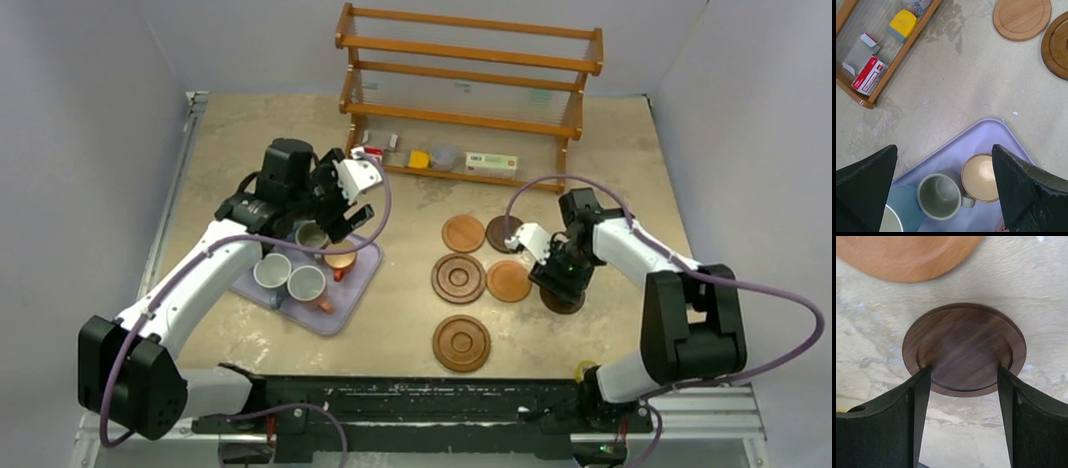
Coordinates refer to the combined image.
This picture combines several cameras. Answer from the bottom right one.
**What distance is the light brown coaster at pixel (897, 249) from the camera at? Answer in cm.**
~9.5 cm

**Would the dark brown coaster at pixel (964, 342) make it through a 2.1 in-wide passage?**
No

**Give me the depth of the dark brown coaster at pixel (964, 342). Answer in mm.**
~132 mm

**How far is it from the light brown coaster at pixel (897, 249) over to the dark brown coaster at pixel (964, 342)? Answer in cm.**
~6.6 cm

